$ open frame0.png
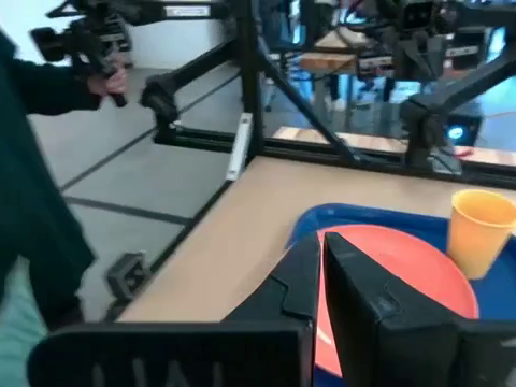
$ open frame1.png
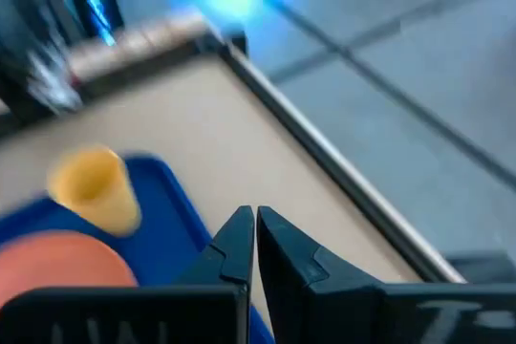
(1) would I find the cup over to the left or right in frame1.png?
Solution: Left
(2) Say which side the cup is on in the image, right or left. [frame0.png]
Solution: Right
